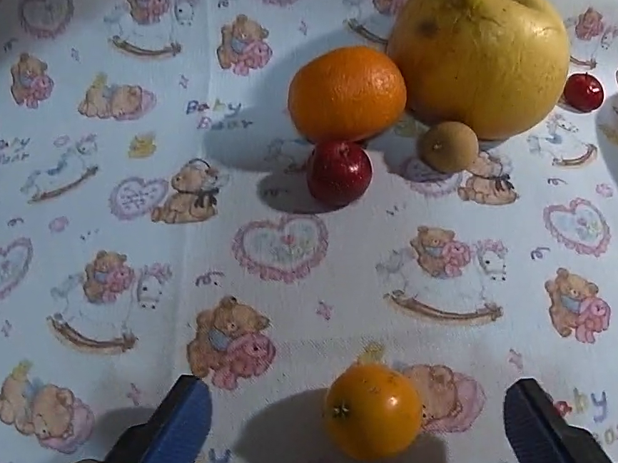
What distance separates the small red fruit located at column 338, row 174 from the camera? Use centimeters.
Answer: Approx. 16.6 centimeters.
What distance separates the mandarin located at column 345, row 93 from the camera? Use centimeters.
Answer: Approx. 16.3 centimeters.
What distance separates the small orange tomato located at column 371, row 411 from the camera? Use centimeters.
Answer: Approx. 10.9 centimeters.
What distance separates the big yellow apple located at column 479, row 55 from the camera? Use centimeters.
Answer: Approx. 15.9 centimeters.
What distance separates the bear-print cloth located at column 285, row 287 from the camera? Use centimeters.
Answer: Approx. 15.6 centimeters.
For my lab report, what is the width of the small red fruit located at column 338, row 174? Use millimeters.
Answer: Approx. 26 millimeters.
